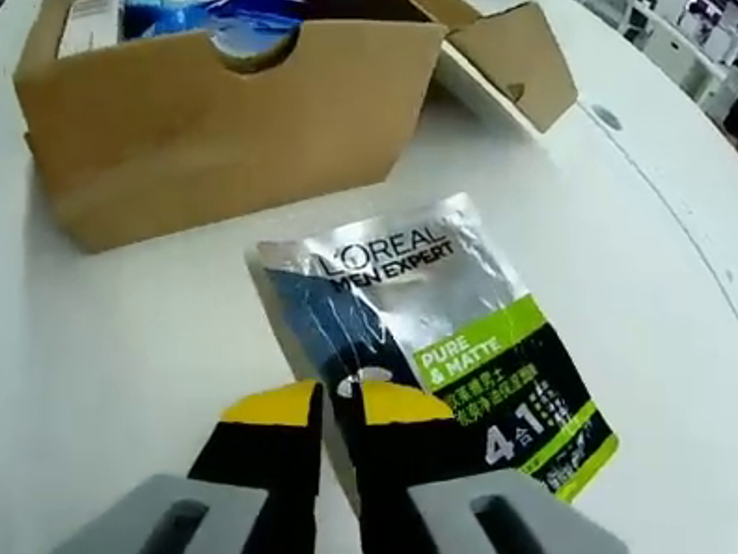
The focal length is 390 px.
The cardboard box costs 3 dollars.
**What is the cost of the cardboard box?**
The cardboard box costs 3 dollars.

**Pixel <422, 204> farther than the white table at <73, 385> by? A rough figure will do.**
4 in

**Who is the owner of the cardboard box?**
The photo cannot show that.

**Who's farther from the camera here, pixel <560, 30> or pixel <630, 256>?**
Pixel <560, 30>

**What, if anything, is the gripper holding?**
The gripper does not appear to be holding anything, although its jaws are positioned over a pouch.

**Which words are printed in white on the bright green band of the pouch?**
"PURE & MATTE"

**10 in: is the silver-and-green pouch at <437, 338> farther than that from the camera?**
No

